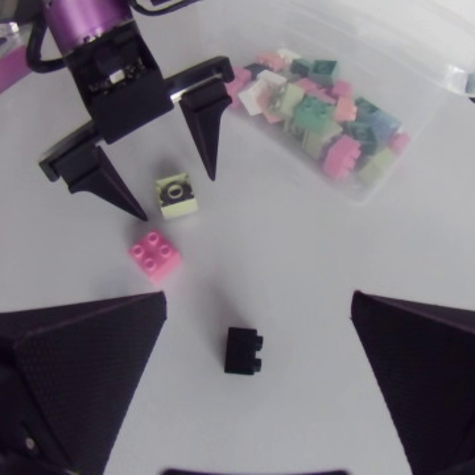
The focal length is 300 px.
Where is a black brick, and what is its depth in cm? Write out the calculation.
Position in the image: (243, 350)
Endpoints: (226, 350), (258, 352)
Apparent span = sqrt((258 - 226)^2 + (352 - 350)^2) = 32 px
Real span ≈ 2.1 cm
Depth = focal length * real span / apparent span = 300 * 2.1 / 32 = 19.7 cm
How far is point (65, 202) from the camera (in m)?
0.263
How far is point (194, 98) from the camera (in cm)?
20.4
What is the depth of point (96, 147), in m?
0.189
